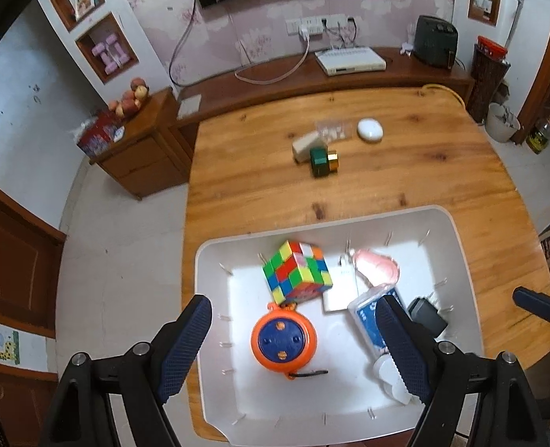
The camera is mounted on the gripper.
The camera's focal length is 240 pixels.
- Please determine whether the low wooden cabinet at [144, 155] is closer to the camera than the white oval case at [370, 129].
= nope
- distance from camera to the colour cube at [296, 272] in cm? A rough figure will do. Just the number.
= 26
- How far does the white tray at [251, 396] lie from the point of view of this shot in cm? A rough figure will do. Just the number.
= 26
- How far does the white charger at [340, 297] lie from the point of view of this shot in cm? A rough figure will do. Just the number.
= 28
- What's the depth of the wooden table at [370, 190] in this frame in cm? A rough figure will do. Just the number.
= 36
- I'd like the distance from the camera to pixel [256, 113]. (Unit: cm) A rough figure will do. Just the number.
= 51
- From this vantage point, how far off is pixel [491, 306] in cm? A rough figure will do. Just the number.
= 24
